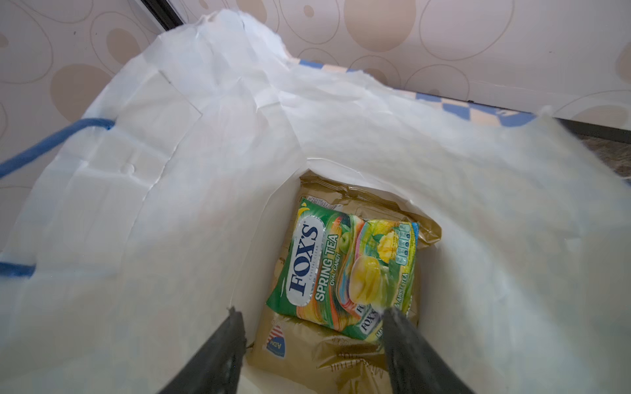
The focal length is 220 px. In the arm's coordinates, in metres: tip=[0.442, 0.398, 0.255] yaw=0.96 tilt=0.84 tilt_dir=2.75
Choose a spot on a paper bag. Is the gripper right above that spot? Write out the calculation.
Paper bag: at (204, 163)
Where the gripper would land: (348, 294)
Error right in the image ≈ -0.100 m
Error up in the image ≈ 0.101 m
Image right, in the arm's axes = (cos(yaw), sin(yaw)) = (cos(0.96), sin(0.96)) = (0.574, 0.819)
Image up, in the arm's axes = (-sin(yaw), cos(yaw)) = (-0.819, 0.574)
Move = error right · image right + error up · image up = -0.100 · (0.574, 0.819) + 0.101 · (-0.819, 0.574) = (-0.140, -0.024) m
Goal = tip + move = (0.442, 0.398) + (-0.140, -0.024) = (0.302, 0.374) m
Distance to move = √((-0.140)² + (-0.024)²) = 0.142 m
Lined up (within 0.02 m)? 0.142 ≥ 0.02, so no
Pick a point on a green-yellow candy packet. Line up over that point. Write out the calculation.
Green-yellow candy packet: at (341, 269)
Where the gripper would land: (348, 294)
Error right in the image ≈ -0.006 m
Error up in the image ≈ 0.024 m
Image right, in the arm's axes = (cos(yaw), sin(yaw)) = (cos(0.96), sin(0.96)) = (0.574, 0.819)
Image up, in the arm's axes = (-sin(yaw), cos(yaw)) = (-0.819, 0.574)
Move = error right · image right + error up · image up = -0.006 · (0.574, 0.819) + 0.024 · (-0.819, 0.574) = (-0.023, 0.009) m
Goal = tip + move = (0.442, 0.398) + (-0.023, 0.009) = (0.419, 0.407) m
Distance to move = √((-0.023)² + 0.009²) = 0.025 m
Lined up to begin with (within 0.02 m)? 0.025 ≥ 0.02, so no
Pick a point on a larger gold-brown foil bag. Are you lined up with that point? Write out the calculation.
Larger gold-brown foil bag: at (341, 364)
Where the gripper would land: (348, 294)
Error right in the image ≈ -0.014 m
Error up in the image ≈ -0.069 m
Image right, in the arm's axes = (cos(yaw), sin(yaw)) = (cos(0.96), sin(0.96)) = (0.574, 0.819)
Image up, in the arm's axes = (-sin(yaw), cos(yaw)) = (-0.819, 0.574)
Move = error right · image right + error up · image up = -0.014 · (0.574, 0.819) + (-0.069) · (-0.819, 0.574) = (0.048, -0.051) m
Goal = tip + move = (0.442, 0.398) + (0.048, -0.051) = (0.490, 0.347) m
Distance to move = √(0.048² + (-0.051)²) = 0.070 m
Lined up (within 0.02 m)? 0.070 ≥ 0.02, so no
